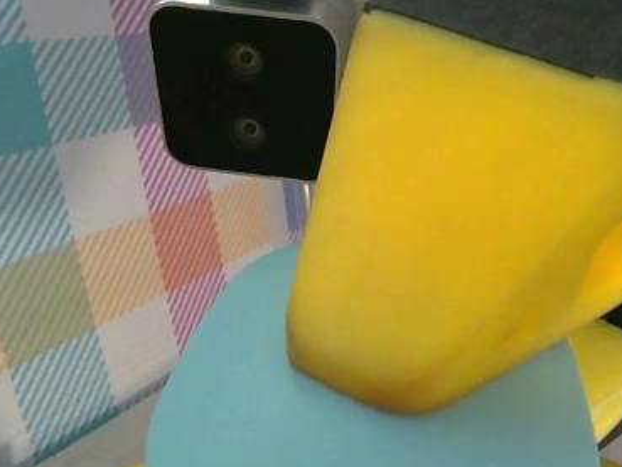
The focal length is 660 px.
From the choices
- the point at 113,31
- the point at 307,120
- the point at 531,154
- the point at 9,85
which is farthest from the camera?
the point at 113,31

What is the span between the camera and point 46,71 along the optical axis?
0.590m

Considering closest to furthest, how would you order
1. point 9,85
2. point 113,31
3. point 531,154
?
point 531,154 < point 9,85 < point 113,31

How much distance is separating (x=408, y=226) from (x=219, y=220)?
28.50 inches

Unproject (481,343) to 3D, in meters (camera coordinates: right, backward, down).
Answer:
(0.015, -0.059, 0.010)

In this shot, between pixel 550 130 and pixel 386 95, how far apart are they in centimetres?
1.5

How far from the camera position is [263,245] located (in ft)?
2.759

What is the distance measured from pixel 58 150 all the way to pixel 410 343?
59.7 centimetres

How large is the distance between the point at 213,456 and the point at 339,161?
30 millimetres

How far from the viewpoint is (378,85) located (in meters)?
0.061

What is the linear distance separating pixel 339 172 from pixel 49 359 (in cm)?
60.8

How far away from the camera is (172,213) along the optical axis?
71.6 cm

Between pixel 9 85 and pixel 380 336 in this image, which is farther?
pixel 9 85

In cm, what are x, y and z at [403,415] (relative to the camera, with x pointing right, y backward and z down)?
(0.9, -6.4, 1.8)

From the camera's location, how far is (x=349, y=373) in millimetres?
63

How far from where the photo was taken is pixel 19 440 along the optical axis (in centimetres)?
59.3

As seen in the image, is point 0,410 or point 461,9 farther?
point 0,410

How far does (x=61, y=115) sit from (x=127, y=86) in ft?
0.258

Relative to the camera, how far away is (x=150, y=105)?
2.242ft

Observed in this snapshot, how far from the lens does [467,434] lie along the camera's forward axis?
0.063m

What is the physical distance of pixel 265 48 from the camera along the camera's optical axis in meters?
0.142

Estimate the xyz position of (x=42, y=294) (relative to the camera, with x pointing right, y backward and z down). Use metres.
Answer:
(-0.234, -0.603, 0.053)
